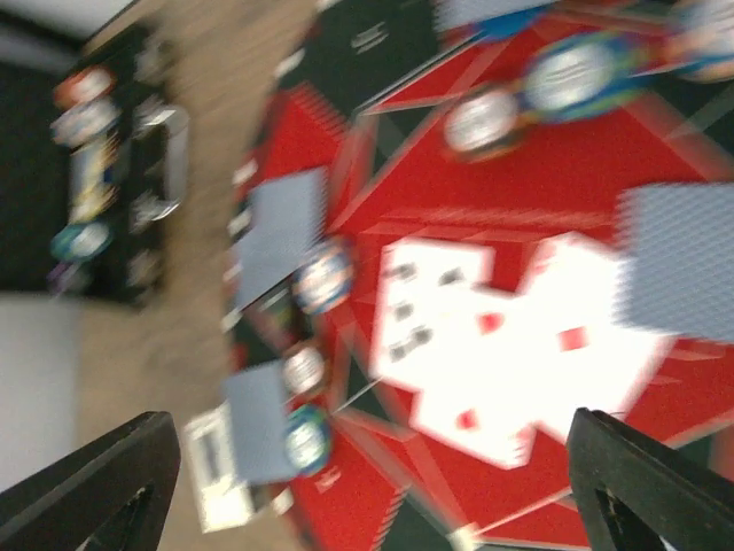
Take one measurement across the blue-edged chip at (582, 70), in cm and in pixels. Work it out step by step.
Actual span ~ 3.9 cm
Edge pixels: (577, 35), (591, 118)
Apparent span = sqrt((591 - 577)**2 + (118 - 35)**2) = 84 px
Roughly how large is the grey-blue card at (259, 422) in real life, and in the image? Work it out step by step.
Actual span ~ 8.9 cm
Edge pixels: (251, 366), (268, 483)
Apparent span = sqrt((268 - 251)**2 + (483 - 366)**2) = 118 px
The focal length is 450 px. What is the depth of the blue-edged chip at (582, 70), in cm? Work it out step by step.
Depth = focal length * actual span / apparent span = 450 * 3.9 / 84 = 20.9 cm
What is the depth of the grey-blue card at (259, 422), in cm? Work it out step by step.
Depth = focal length * actual span / apparent span = 450 * 8.9 / 118 = 33.9 cm
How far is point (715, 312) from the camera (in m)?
0.176
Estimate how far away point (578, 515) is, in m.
0.210
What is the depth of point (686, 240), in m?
0.183
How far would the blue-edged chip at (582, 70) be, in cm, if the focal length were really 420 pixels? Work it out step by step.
Depth = focal length * actual span / apparent span = 420 * 3.9 / 84 = 19.5 cm
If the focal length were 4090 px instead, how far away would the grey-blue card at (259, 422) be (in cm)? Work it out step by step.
Depth = focal length * actual span / apparent span = 4090 * 8.9 / 118 = 308.5 cm
